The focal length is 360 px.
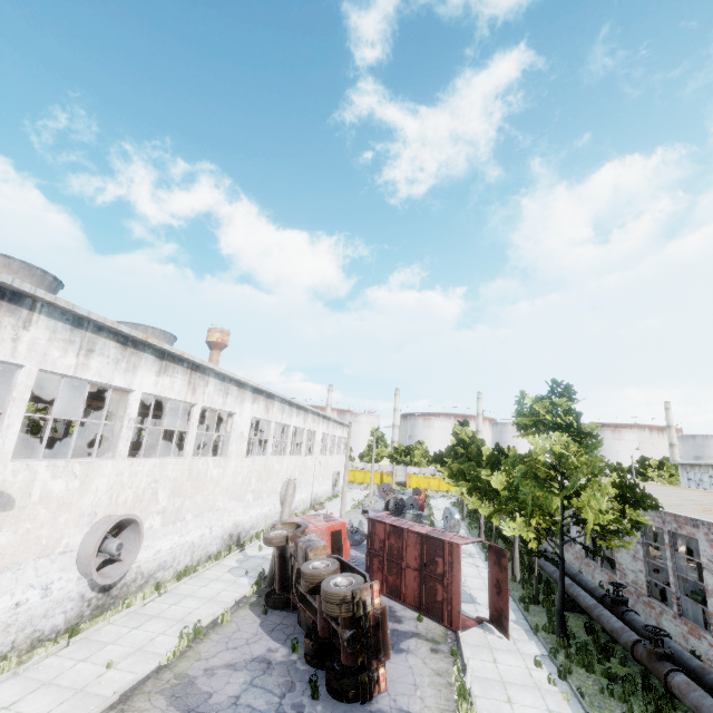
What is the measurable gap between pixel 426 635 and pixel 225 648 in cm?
709

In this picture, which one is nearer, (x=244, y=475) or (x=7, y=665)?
(x=7, y=665)

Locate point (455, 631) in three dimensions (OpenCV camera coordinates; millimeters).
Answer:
(3807, 10604, 13766)

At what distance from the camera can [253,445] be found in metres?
60.6

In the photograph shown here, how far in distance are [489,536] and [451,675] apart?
21562 millimetres

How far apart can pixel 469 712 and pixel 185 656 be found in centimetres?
826

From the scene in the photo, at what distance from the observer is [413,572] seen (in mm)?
15641

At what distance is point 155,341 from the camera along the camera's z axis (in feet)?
47.0

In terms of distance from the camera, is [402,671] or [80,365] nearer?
[402,671]

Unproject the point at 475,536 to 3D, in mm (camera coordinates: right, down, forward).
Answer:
(10250, 15543, 30797)

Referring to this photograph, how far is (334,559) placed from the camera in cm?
1211

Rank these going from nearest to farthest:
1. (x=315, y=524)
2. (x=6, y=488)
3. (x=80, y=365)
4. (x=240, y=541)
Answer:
(x=6, y=488) < (x=80, y=365) < (x=315, y=524) < (x=240, y=541)

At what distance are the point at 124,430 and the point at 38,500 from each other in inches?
135

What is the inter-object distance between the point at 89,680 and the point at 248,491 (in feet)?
46.4

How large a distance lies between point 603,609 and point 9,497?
795 inches

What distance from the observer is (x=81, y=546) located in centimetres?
1183

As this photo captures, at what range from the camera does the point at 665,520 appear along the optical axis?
49.0 ft

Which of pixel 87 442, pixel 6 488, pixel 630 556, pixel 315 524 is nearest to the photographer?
pixel 6 488

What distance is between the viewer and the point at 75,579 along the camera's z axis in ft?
38.5

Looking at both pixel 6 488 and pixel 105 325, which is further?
pixel 105 325

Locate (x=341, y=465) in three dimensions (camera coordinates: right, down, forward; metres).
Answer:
(-2.18, 15.71, 51.56)

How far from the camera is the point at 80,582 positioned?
11938 mm

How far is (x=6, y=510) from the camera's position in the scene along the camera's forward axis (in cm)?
970
